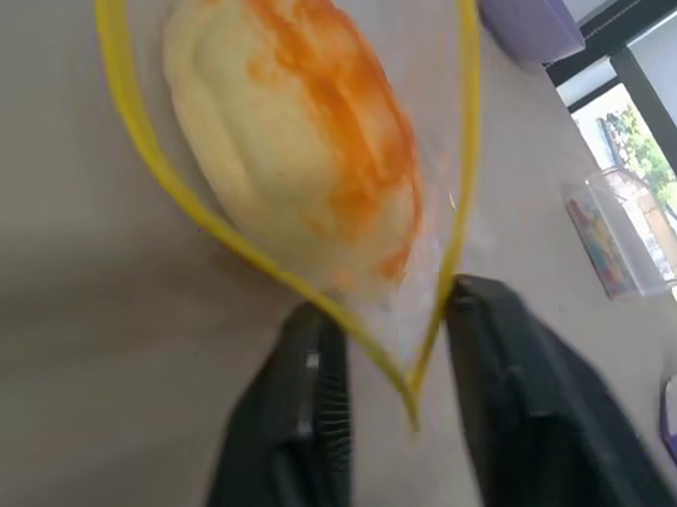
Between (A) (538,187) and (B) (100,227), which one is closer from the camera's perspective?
(B) (100,227)

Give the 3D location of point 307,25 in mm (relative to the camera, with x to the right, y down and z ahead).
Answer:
(-6, -49, 106)

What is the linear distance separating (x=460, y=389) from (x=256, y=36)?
80 mm

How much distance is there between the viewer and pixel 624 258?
0.364 meters

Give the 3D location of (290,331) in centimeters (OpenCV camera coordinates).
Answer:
(-0.8, 1.4, 8.7)

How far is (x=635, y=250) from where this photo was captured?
1.229 ft

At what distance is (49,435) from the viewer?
3.46 inches

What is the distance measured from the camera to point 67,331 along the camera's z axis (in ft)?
0.316

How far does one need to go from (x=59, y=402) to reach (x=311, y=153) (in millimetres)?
65

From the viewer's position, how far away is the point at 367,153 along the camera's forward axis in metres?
0.101

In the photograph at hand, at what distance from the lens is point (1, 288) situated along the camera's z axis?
9.1cm

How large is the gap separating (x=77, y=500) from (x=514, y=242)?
10.14 inches

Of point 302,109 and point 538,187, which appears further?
point 538,187

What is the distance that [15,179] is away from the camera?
10.0cm

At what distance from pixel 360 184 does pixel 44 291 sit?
64 mm

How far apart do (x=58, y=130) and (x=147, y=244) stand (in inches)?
1.23

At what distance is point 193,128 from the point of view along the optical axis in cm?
10.5

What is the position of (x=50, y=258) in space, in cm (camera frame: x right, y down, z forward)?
(-5.7, 0.1, 9.9)

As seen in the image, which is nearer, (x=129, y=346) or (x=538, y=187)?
(x=129, y=346)

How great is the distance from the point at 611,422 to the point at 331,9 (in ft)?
0.339

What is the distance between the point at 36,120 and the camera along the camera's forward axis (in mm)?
108
